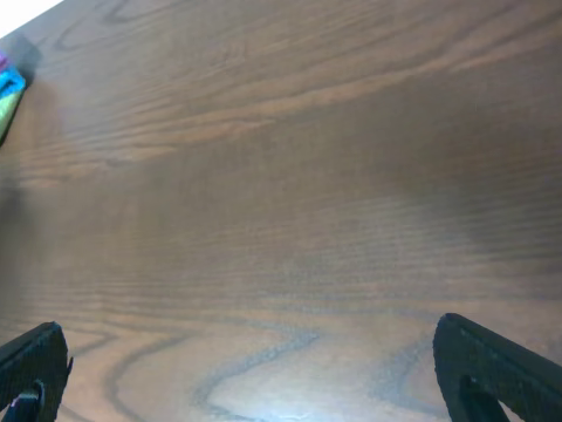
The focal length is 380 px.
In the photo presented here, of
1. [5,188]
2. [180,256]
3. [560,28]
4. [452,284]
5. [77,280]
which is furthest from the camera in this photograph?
[5,188]

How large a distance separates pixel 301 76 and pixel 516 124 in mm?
168

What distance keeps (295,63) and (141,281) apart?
24.4cm

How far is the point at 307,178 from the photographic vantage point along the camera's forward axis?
1.004 feet

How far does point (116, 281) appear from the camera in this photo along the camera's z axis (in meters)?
0.35

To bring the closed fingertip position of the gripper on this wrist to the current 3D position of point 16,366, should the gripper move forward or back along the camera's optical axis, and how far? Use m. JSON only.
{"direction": "back", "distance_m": 0.024}

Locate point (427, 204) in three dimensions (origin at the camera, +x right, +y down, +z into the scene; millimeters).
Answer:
(97, -4, 265)

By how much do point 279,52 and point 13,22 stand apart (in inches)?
22.88

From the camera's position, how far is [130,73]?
0.44 m

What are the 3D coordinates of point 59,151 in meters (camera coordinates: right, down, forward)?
(-0.282, -0.075, 0.454)

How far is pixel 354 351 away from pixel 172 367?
0.15 metres

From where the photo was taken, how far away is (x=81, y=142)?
0.44m

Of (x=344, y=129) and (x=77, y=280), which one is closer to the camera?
(x=344, y=129)

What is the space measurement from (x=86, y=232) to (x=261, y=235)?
0.21 m

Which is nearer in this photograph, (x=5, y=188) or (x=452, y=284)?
(x=452, y=284)

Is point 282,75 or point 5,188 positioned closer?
point 282,75

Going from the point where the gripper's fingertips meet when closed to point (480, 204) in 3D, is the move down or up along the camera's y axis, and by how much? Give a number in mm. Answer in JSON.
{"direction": "up", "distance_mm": 39}

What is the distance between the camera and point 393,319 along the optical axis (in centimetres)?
25.2

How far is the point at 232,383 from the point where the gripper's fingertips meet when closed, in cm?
20.8

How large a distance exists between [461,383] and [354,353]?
17.6 centimetres

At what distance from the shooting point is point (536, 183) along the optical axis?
9.65 inches

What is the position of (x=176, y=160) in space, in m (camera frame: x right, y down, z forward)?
(-0.104, -0.050, 0.369)

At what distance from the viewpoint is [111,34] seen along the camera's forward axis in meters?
0.49

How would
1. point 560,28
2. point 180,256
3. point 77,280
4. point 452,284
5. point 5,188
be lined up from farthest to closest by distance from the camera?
point 5,188
point 77,280
point 180,256
point 560,28
point 452,284

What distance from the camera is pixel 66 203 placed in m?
0.42

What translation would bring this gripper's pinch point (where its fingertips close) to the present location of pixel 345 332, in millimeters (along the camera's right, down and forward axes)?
(53, 47, 166)

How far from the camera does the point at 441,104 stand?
0.926 feet
